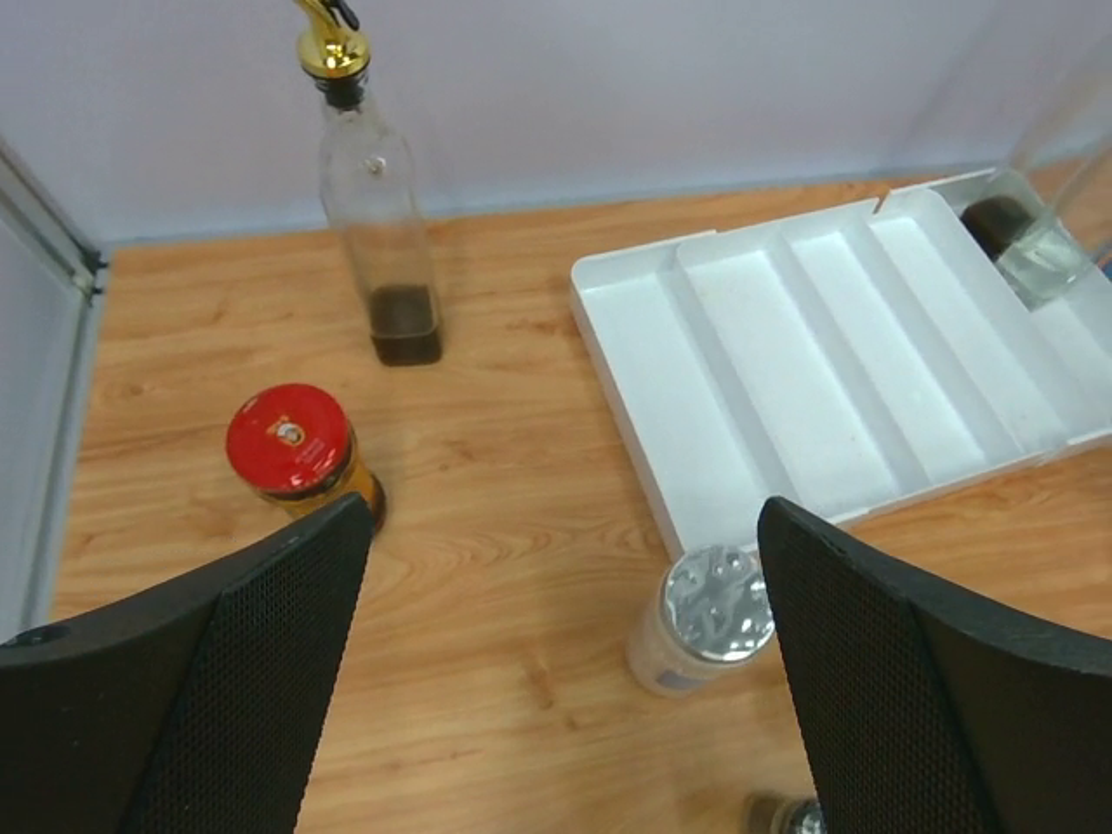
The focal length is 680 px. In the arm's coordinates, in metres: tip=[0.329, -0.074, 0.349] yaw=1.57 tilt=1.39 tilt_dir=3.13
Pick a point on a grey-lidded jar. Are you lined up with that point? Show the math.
Grey-lidded jar: at (704, 624)
Where the gripper would land if it went straight down: (555, 713)
Offset right in the picture ≈ 0.070 m
Offset up in the picture ≈ 0.022 m
Picture right, in the arm's axes = (cos(yaw), sin(yaw)) = (cos(1.57), sin(1.57)) = (0.001, 1.000)
Picture up, in the arm's axes = (-sin(yaw), cos(yaw)) = (-1.000, 0.001)
Move = offset right × picture right + offset up × picture up = 0.070 × (0.001, 1.000) + 0.022 × (-1.000, 0.001) = (-0.022, 0.070) m
New position = tip + move = (0.329, -0.074) + (-0.022, 0.070) = (0.307, -0.004) m
Length of the move = √((-0.022)² + 0.070²) = 0.073 m
Lined up (within 0.02 m)? 0.073 ≥ 0.02, so no
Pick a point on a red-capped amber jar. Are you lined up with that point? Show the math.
Red-capped amber jar: at (291, 443)
Where the gripper would land if it went straight down: (555, 713)
Offset right in the picture ≈ -0.148 m
Offset up in the picture ≈ 0.119 m
Picture right, in the arm's axes = (cos(yaw), sin(yaw)) = (cos(1.57), sin(1.57)) = (0.001, 1.000)
Picture up, in the arm's axes = (-sin(yaw), cos(yaw)) = (-1.000, 0.001)
Move = offset right × picture right + offset up × picture up = -0.148 × (0.001, 1.000) + 0.119 × (-1.000, 0.001) = (-0.119, -0.148) m
New position = tip + move = (0.329, -0.074) + (-0.119, -0.148) = (0.210, -0.222) m
Length of the move = √((-0.119)² + (-0.148)²) = 0.190 m
Lined up (within 0.02 m)? 0.190 ≥ 0.02, so no
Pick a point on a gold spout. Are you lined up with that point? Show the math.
Gold spout: at (334, 51)
Where the gripper would land if it went straight down: (555, 713)
Offset right in the picture ≈ -0.113 m
Offset up in the picture ≈ 0.267 m
Picture right, in the arm's axes = (cos(yaw), sin(yaw)) = (cos(1.57), sin(1.57)) = (0.001, 1.000)
Picture up, in the arm's axes = (-sin(yaw), cos(yaw)) = (-1.000, 0.001)
Move = offset right × picture right + offset up × picture up = -0.113 × (0.001, 1.000) + 0.267 × (-1.000, 0.001) = (-0.267, -0.113) m
New position = tip + move = (0.329, -0.074) + (-0.267, -0.113) = (0.062, -0.187) m
Length of the move = √((-0.267)² + (-0.113)²) = 0.290 m
Lined up (within 0.02 m)? 0.290 ≥ 0.02, so no
